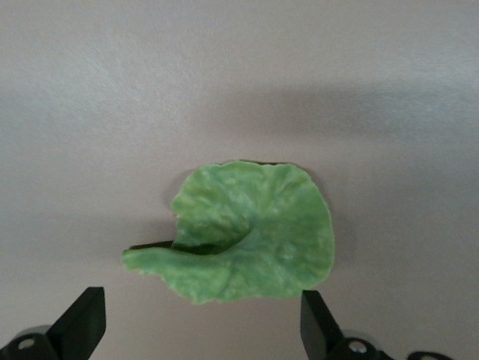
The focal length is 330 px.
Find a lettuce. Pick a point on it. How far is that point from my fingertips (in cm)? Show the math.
Where the fingertips would meet: at (203, 305), depth ≈ 16.4 cm
Lettuce: at (254, 236), depth ≈ 23.3 cm
Forward = object depth − fingertip depth = 23.3 − 16.4 = 6.9 cm
Right of the fingertips ≈ 3.1 cm
Down from the fingertips ≈ -2.3 cm
Distance = √(forward² + right² + down²) = √(6.9² + 3.1² + (-2.3)²) = 7.9 cm
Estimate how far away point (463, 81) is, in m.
0.21
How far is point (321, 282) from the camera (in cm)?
23.8
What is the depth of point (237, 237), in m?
0.23
